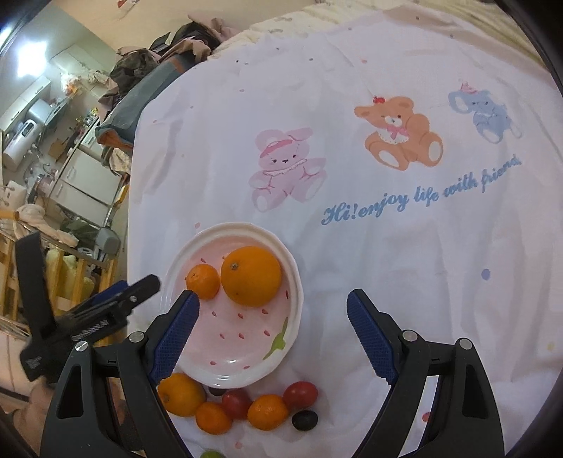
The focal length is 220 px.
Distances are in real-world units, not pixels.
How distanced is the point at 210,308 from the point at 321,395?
171mm

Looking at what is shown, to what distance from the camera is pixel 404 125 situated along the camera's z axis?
21.9cm

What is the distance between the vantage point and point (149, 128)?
16.28 inches

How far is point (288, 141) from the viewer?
306mm

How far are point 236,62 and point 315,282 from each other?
652 millimetres

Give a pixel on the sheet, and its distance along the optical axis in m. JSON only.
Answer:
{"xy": [387, 264], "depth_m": 0.179}

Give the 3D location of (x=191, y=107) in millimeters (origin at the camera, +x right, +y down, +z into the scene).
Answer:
(-218, -338, 480)

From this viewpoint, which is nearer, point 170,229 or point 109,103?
point 170,229

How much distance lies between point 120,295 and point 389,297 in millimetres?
230

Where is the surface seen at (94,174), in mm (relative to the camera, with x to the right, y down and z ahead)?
(-2078, -690, 1816)

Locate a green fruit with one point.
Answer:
[213,455]

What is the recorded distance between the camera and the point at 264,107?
0.359 m

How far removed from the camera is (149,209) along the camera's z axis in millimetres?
361

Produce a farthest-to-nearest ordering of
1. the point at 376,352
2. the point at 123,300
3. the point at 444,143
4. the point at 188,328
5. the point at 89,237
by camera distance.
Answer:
the point at 89,237 > the point at 444,143 > the point at 123,300 > the point at 188,328 > the point at 376,352

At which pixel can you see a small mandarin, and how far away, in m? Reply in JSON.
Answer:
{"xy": [204, 282], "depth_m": 0.249}

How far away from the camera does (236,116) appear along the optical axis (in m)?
0.378

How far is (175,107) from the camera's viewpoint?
45.6cm

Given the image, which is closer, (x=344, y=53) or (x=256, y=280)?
(x=256, y=280)

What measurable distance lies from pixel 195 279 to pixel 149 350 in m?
0.193

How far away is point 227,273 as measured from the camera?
0.209 metres

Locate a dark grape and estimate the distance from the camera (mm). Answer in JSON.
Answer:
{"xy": [304, 420], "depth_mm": 145}
